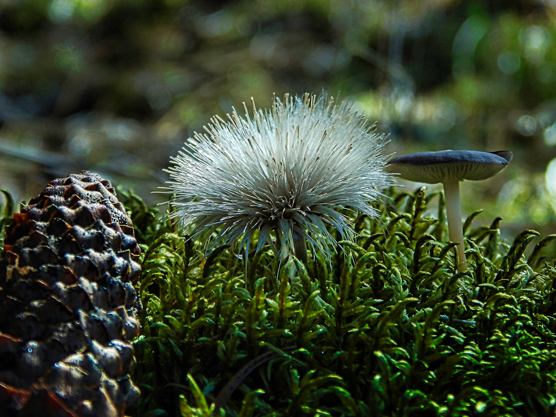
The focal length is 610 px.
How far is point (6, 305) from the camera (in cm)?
9.0
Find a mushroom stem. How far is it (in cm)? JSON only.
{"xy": [455, 219], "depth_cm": 11.5}
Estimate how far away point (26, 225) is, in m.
0.095
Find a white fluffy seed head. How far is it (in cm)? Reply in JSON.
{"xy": [280, 174], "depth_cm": 10.7}
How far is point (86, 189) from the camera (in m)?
0.100
